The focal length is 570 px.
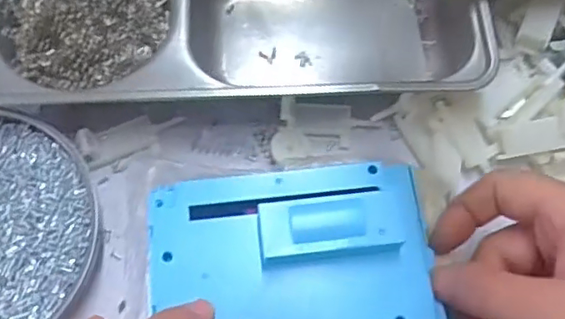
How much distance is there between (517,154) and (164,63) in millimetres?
202

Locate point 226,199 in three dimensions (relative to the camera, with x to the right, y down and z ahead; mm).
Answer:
(-26, 18, 264)

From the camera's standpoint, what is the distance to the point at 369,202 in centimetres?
24.6

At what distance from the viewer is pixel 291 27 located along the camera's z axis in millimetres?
357

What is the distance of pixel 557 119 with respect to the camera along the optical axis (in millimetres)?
311

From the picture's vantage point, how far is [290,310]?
0.24 metres

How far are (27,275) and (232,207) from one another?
11.7 centimetres

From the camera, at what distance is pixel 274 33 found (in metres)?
0.35

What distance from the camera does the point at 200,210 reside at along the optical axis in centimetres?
26.1

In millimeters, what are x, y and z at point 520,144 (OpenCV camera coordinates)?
(133, -8, 318)

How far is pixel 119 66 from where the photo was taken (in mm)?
318

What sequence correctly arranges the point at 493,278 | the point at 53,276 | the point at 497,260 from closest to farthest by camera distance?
the point at 493,278 → the point at 497,260 → the point at 53,276

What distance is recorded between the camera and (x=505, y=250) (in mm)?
259

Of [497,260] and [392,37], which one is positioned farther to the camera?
[392,37]

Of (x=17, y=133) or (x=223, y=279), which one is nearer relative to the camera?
(x=223, y=279)

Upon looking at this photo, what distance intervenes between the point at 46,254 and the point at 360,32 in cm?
22.3

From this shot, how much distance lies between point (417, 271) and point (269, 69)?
0.506 ft

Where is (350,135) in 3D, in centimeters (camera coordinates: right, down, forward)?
(3.9, -1.4, 33.1)

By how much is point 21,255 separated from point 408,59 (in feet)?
0.80

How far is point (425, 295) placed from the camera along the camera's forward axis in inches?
9.65

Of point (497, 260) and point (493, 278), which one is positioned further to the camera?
point (497, 260)

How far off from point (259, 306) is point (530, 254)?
0.399 ft

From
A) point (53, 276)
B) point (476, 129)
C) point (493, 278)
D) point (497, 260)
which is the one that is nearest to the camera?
point (493, 278)
